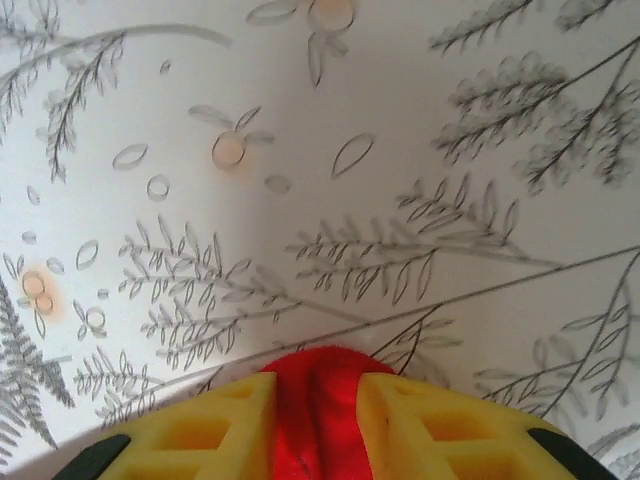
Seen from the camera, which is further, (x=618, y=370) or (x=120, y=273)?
(x=120, y=273)

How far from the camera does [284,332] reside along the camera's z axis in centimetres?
9.5

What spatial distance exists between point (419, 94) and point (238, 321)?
0.067 m

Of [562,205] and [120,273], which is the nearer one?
[562,205]

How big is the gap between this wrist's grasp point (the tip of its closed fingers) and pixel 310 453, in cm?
1.8

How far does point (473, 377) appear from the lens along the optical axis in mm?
84

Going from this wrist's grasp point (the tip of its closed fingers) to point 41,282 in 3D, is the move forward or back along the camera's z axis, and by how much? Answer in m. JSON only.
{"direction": "forward", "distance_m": 0.023}

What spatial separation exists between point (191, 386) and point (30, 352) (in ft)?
0.195

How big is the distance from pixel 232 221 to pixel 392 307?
4.3cm

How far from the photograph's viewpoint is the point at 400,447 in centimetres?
6.7

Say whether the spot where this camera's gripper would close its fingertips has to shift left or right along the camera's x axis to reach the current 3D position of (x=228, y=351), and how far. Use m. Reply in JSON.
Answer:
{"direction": "left", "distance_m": 0.026}

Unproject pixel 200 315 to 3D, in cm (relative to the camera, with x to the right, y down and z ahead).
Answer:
(-3.2, 2.0, 10.1)

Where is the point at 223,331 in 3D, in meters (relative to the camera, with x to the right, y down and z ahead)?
(-0.026, 0.024, 0.100)

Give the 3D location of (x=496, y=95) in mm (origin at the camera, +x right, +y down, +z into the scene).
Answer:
(33, -27, 74)

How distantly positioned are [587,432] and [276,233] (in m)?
0.078

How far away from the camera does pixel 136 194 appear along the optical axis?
0.101m

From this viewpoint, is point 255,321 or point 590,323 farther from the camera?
point 255,321

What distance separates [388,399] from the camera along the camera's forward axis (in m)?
0.075

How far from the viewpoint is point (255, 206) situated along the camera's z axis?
9.2 cm

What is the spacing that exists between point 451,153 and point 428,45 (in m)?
0.021

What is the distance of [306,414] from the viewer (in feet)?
0.311

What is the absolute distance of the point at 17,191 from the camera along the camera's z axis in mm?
113

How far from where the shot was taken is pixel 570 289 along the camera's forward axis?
7.6 centimetres

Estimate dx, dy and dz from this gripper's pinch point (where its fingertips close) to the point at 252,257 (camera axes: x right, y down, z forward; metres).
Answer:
(-0.018, -0.031, 0.001)
